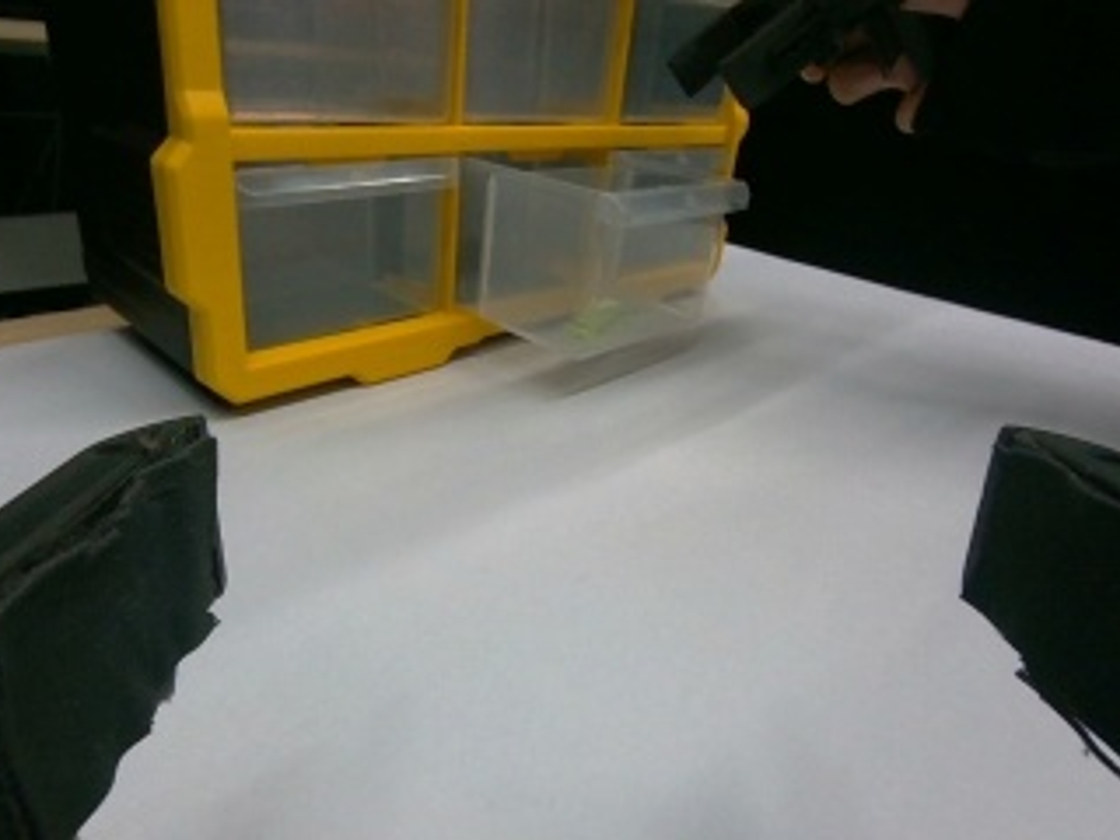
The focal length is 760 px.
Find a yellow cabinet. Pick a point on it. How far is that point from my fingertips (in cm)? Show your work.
Where the fingertips would meet: at (586, 470), depth ≈ 11.4 cm
Yellow cabinet: at (306, 225), depth ≈ 33.7 cm
Ahead = object depth - fingertip depth = 33.7 - 11.4 = 22.3 cm
Right of the fingertips ≈ -10.5 cm
Down from the fingertips ≈ -9.4 cm
Total distance = √(ahead² + right² + down²) = √(22.3² + (-10.5)² + (-9.4)²) = 26.4 cm
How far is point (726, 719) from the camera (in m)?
0.206
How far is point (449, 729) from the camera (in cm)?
19.5
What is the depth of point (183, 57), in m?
0.271
